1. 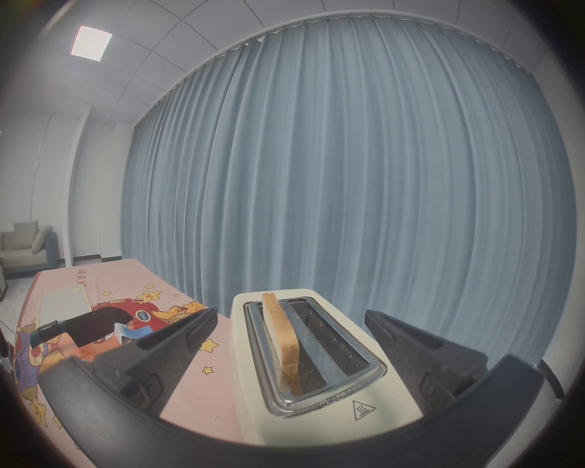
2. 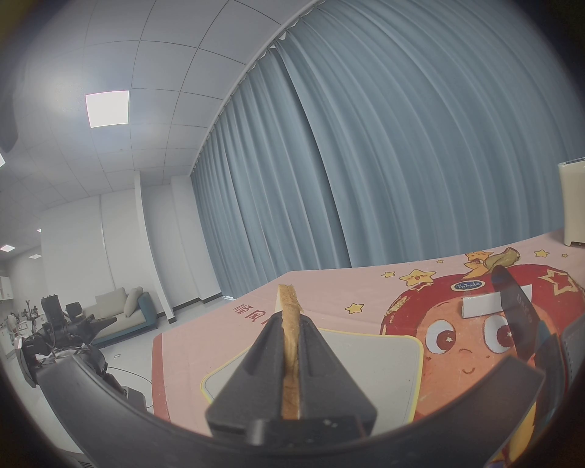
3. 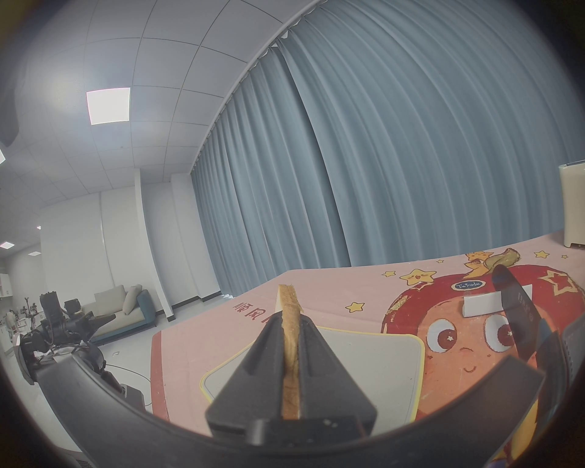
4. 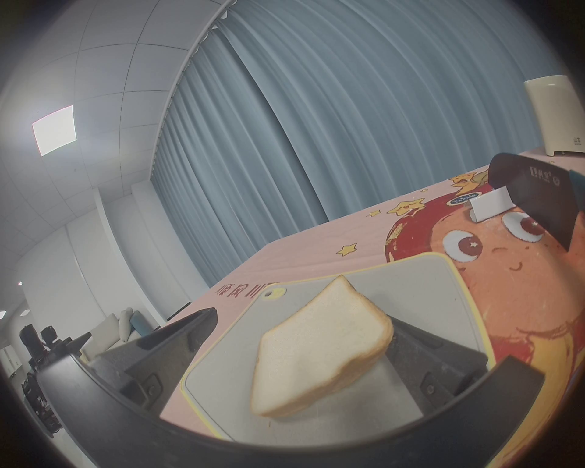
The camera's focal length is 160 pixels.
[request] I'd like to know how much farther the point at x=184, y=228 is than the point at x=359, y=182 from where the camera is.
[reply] The gap is 1533 mm.
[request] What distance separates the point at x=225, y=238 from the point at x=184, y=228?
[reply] Around 1218 mm, point to point.
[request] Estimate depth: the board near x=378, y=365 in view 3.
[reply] Estimated at 132 mm.
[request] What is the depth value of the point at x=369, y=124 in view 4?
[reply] It's 651 mm away.
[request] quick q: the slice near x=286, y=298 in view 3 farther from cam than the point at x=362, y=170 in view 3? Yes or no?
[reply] No.
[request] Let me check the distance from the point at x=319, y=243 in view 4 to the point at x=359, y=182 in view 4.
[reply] Around 643 mm, point to point.
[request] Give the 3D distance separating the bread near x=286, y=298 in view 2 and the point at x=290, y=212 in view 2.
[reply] Straight line: 1198 mm.
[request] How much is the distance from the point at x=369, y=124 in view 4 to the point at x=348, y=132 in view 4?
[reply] It's about 130 mm.
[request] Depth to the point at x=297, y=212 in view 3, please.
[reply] That's 1244 mm.
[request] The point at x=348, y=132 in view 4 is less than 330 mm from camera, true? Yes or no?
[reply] No.
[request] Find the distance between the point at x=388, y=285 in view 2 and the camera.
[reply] 308 mm.
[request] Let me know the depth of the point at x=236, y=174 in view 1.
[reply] Roughly 929 mm.
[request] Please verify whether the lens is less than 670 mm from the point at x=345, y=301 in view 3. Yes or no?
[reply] Yes.
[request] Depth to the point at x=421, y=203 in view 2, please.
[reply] About 663 mm.
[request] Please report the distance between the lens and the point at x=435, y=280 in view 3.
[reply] 244 mm or so.
